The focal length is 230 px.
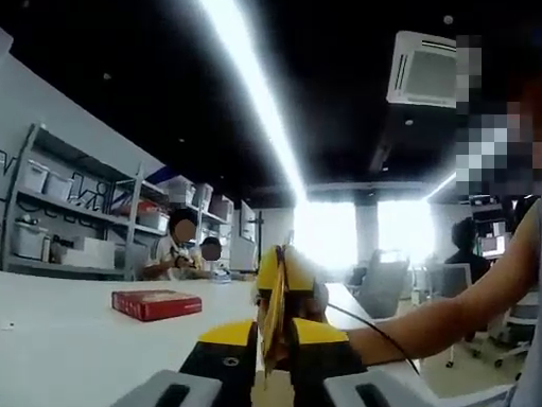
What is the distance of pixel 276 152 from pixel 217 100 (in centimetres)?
147.2

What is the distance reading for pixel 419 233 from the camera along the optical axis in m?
4.13

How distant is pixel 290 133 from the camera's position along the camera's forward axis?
10.724ft

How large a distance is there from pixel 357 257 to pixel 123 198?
4488 millimetres

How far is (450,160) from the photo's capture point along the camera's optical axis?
10.215ft

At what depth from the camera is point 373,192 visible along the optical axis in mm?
4710

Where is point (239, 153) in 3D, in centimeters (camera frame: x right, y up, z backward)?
(-55.8, 88.0, -382.5)

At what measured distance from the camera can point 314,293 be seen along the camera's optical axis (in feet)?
0.64

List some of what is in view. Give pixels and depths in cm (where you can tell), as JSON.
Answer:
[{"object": "ceiling light strip", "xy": [249, 77], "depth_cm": 195.7}, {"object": "red box", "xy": [156, 303], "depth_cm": 47.6}, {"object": "white table", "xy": [53, 353]}, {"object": "air vent", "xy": [424, 67], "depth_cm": 141.9}]

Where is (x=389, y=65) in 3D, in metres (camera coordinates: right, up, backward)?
(1.083, 1.326, -1.589)

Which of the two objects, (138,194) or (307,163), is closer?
(138,194)

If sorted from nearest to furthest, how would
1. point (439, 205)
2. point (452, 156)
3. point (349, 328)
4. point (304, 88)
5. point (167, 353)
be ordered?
point (167, 353) → point (349, 328) → point (304, 88) → point (452, 156) → point (439, 205)

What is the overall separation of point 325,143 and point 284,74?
1534 millimetres

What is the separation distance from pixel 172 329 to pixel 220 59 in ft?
7.72

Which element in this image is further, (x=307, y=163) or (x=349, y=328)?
(x=307, y=163)

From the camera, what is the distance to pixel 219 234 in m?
4.74

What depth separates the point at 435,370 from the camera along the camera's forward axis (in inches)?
42.75

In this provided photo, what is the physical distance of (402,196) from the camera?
450.6cm
